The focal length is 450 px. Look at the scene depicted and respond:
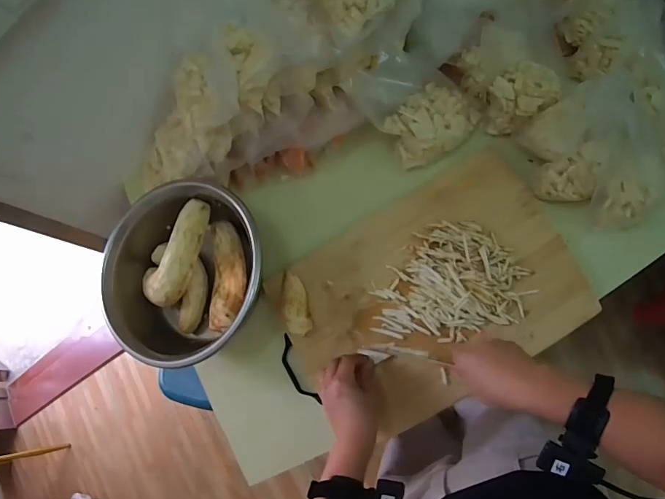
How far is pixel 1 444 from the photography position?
145.4 centimetres

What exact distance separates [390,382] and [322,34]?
452mm

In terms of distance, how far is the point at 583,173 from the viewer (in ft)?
1.698

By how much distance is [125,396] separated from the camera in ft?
4.653

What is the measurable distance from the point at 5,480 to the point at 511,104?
7.680 feet

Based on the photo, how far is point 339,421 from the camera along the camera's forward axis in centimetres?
48.2

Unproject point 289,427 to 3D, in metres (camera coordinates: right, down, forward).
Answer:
(-0.056, 0.245, 0.585)

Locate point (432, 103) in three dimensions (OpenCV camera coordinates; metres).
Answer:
(0.141, -0.206, 0.595)

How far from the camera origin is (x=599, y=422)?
32.0 cm

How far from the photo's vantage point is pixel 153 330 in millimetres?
661

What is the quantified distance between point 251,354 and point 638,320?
1055mm

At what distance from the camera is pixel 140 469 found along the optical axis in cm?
132.1

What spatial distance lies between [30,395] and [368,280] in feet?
5.679

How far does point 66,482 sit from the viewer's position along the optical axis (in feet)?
4.546

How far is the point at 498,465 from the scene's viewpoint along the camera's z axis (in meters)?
0.416

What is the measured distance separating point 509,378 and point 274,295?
34.2 cm

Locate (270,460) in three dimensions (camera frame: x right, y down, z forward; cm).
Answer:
(-8.5, 29.7, 58.1)
